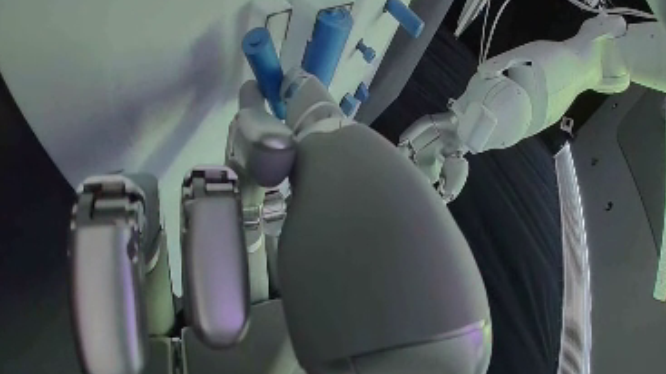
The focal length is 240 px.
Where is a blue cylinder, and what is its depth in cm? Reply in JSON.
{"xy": [331, 28], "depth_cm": 13.6}
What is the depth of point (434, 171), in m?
0.357
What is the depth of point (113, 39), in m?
0.071
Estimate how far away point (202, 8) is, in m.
0.096
